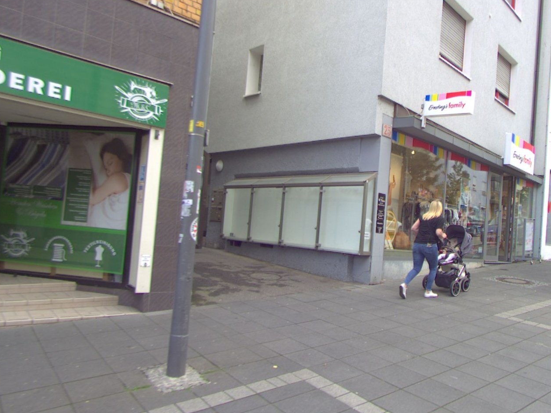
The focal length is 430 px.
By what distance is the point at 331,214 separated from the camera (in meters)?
9.00

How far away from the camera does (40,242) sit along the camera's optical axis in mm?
6613

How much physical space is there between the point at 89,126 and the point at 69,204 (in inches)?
43.8

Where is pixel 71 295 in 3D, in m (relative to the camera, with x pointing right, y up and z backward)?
(-2.70, -1.15, -6.07)

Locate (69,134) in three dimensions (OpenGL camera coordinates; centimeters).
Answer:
(-294, 100, -659)

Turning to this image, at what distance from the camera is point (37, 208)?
6878mm

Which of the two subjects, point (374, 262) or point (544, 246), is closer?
point (374, 262)

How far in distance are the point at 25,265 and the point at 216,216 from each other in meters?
5.62

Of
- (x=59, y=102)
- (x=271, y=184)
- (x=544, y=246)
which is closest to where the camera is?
(x=59, y=102)

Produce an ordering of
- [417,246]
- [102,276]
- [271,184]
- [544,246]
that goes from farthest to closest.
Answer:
[544,246] → [271,184] → [417,246] → [102,276]

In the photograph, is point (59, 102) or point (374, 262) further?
point (374, 262)

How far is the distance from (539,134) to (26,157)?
46.7 feet

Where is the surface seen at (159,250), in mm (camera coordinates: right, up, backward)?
(-1523, -566, -5930)

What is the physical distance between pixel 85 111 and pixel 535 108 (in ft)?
44.9

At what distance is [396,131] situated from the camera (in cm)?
855

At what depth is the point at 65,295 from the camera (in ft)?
19.6

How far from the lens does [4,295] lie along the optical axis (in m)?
5.67

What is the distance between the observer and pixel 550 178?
1337cm

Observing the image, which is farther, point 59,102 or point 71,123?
point 71,123

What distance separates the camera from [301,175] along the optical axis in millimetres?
9682

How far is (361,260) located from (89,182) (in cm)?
484

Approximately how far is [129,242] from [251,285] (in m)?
2.20

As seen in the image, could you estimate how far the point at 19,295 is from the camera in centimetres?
579
